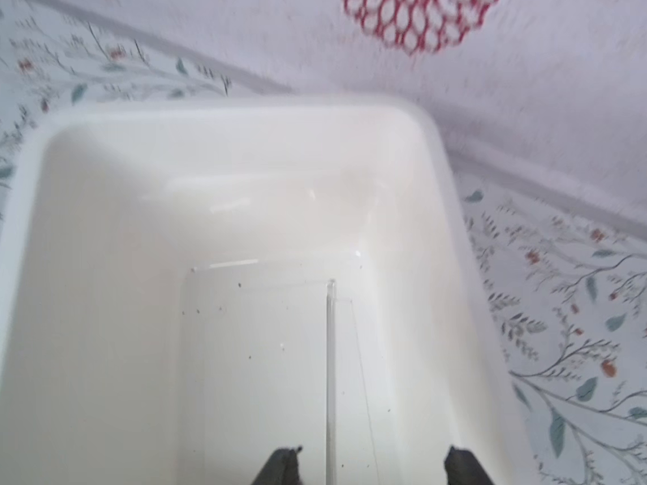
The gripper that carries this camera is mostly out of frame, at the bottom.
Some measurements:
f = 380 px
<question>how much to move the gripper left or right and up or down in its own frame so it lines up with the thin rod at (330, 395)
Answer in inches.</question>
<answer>Go 1.4 inches left and 6.6 inches down.</answer>
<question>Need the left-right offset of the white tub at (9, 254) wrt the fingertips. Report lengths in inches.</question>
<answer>It's 6.6 inches left.</answer>
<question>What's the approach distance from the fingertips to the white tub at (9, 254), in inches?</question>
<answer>3.9 inches forward.</answer>
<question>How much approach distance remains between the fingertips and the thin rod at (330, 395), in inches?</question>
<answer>Something like 7.4 inches.</answer>
